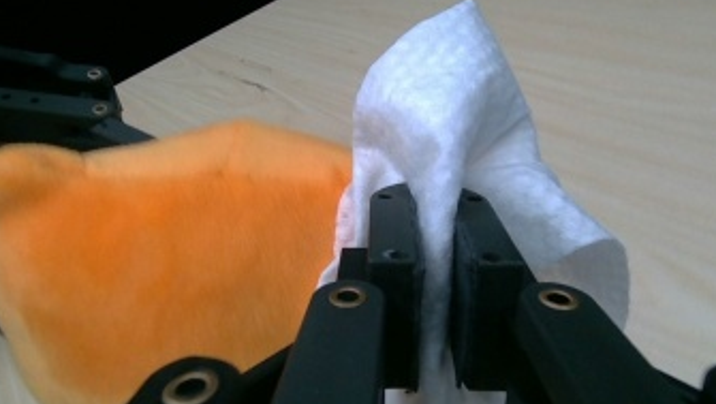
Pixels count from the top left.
(1) Tell me the distance between the camera and the plush located at column 159, row 253.
Solution: Close to 133 mm.
(2) I want to know how far the spot at column 595, row 142 is from the camera.
Solution: Close to 250 mm.
(3) Is the tissue located at column 449, row 114 at less than 200 mm from the camera? Yes or no?
Solution: yes
(4) What's the camera depth reading for the spot at column 7, row 116?
Solution: 169 mm from the camera.
(5) closest to cam between the spot at column 360, row 302 and the spot at column 214, row 212?
Solution: It's the spot at column 360, row 302.
(6) What's the camera depth reading for the spot at column 338, row 90?
Solution: Roughly 369 mm from the viewpoint.
(7) Compute the depth of the spot at column 306, row 266 in camera coordinates.
Solution: The depth is 127 mm.
